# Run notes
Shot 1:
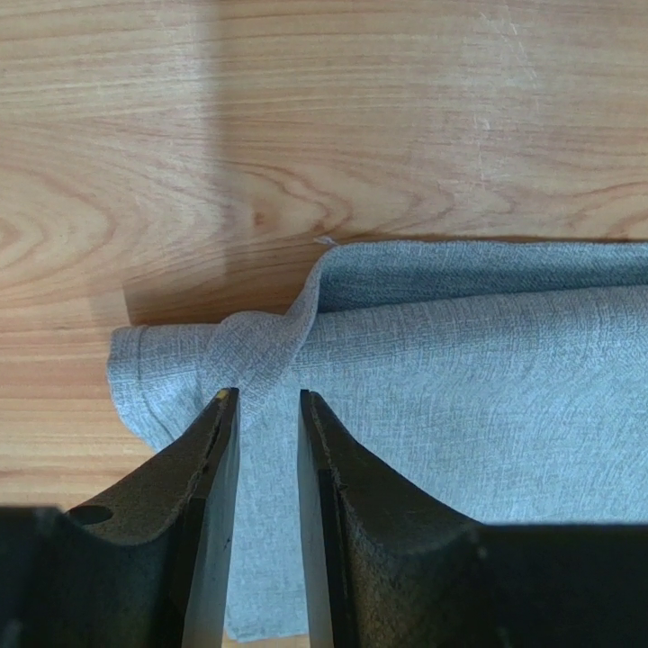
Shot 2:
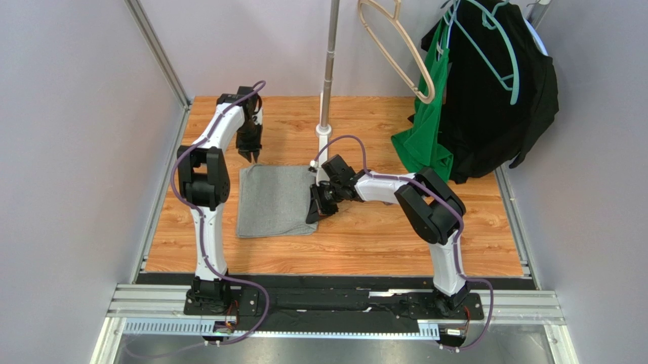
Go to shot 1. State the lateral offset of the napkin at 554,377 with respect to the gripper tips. right 0.097 m
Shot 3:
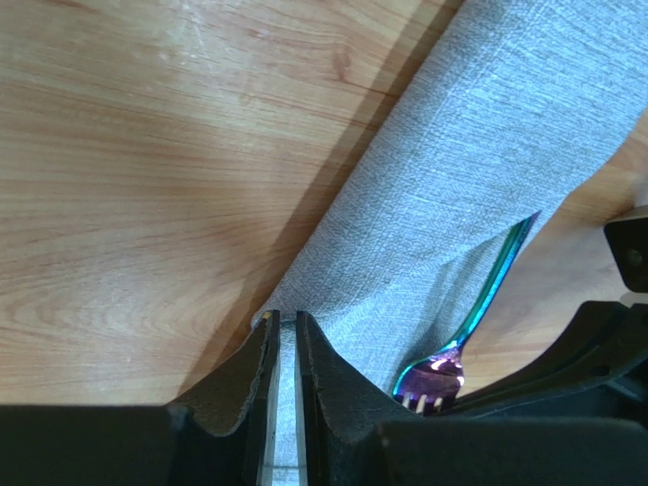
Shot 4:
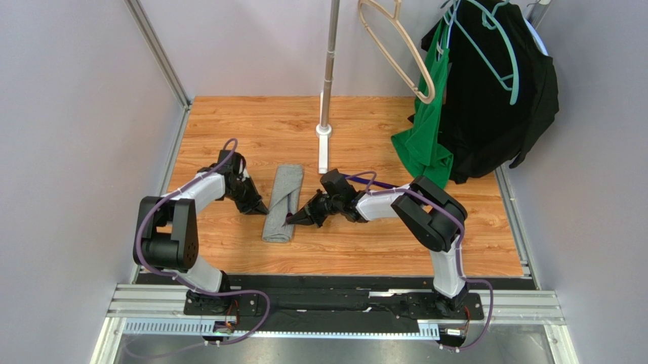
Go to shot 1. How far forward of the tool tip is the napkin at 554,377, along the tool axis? 0.034 m
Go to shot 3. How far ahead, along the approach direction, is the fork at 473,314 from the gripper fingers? 0.025 m
